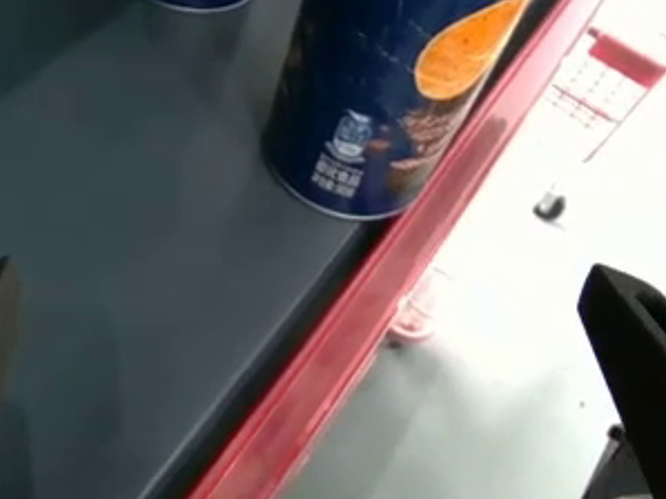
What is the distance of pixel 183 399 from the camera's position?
0.21m

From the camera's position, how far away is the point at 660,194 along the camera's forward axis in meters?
1.83

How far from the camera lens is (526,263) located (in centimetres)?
157.6

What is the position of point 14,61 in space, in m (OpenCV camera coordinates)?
(-0.125, -0.073, 0.280)

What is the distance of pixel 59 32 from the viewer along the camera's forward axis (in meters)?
0.29

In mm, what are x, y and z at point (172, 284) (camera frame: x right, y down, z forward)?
(-54, 12, 238)

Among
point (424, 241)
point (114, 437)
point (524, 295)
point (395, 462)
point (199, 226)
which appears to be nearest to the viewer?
point (114, 437)

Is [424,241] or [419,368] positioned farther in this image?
[419,368]

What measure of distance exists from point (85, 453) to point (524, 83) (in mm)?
265

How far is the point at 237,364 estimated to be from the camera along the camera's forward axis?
0.741ft

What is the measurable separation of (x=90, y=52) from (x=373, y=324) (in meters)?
0.15

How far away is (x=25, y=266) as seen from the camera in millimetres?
229

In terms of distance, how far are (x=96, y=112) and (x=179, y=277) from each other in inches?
3.13

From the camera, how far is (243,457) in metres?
0.22

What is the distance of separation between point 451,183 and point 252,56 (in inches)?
3.84

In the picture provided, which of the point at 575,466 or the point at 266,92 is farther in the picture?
the point at 575,466

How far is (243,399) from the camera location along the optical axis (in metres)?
0.23

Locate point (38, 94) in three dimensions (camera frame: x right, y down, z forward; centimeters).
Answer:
(-11.2, -5.9, 27.2)

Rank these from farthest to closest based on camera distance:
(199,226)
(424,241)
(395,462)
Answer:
1. (395,462)
2. (424,241)
3. (199,226)

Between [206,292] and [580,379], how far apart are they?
4.363ft

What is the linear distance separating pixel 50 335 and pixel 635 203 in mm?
1762

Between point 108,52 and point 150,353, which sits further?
point 108,52

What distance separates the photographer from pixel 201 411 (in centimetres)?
21.4
